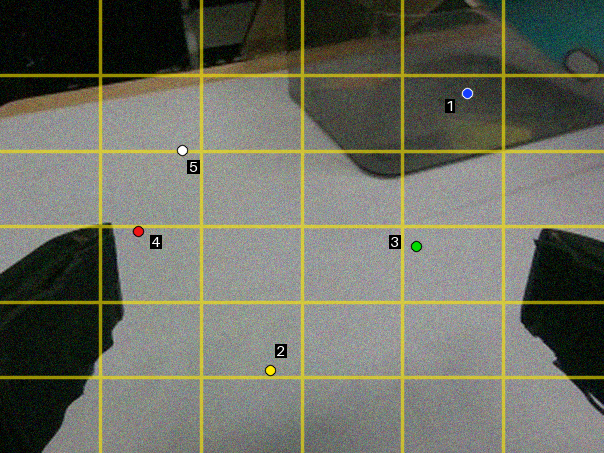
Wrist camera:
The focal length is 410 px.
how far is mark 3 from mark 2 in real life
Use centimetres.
10.4
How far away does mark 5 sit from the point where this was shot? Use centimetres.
30.3
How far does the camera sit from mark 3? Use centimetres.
22.4
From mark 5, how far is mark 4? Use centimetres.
9.0
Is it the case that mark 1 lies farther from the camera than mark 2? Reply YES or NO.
YES
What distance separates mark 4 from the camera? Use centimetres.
23.6
